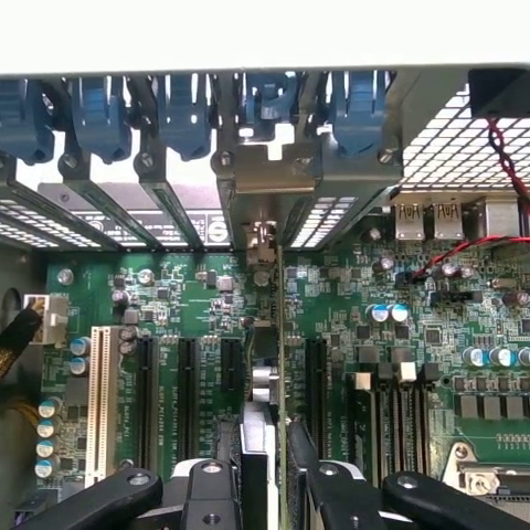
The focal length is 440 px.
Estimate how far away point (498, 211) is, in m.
0.19
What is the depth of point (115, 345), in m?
0.21
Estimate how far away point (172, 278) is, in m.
0.22
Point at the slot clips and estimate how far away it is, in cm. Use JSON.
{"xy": [99, 109], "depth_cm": 9.9}
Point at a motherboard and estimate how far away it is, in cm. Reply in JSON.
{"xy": [491, 320], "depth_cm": 21.0}
